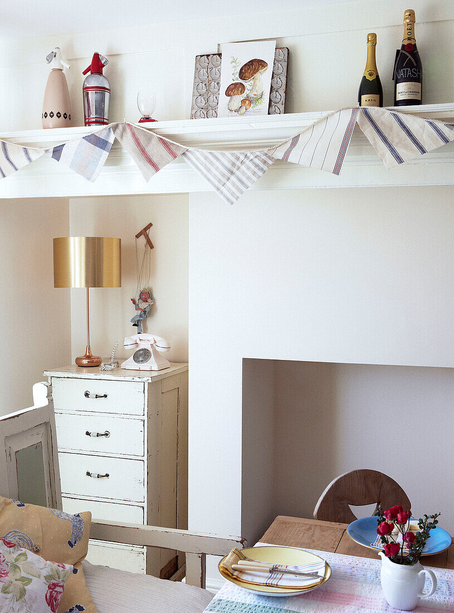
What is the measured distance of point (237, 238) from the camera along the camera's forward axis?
2.19 m

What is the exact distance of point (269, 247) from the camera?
216 cm

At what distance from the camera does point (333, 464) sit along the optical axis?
2721 millimetres

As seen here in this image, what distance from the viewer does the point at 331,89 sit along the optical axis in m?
2.03

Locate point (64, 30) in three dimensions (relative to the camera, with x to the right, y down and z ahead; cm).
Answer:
(-66, -112, 229)

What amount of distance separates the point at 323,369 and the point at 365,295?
0.74 m

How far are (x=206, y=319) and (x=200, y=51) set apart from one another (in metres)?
1.03

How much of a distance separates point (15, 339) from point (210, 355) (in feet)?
3.54

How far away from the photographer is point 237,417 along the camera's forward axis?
224cm

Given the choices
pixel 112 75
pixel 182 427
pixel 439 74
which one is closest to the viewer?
pixel 439 74

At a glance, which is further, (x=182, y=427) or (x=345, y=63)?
(x=182, y=427)

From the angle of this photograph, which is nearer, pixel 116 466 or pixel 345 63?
pixel 345 63

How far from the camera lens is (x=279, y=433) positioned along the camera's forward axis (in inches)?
110

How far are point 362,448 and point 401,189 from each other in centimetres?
128

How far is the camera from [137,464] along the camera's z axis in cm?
250

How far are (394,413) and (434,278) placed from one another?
0.86m

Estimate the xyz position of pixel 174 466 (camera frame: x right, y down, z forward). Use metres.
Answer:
(-0.26, 0.78, 2.74)

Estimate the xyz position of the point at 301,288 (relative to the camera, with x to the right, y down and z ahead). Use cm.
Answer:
(28, -7, 213)

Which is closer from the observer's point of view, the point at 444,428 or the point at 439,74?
the point at 439,74

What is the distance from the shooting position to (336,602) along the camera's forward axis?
3.90ft

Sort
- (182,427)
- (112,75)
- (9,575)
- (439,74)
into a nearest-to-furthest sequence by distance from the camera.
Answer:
(9,575)
(439,74)
(112,75)
(182,427)

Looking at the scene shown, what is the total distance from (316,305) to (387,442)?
917 millimetres

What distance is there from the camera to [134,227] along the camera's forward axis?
307cm
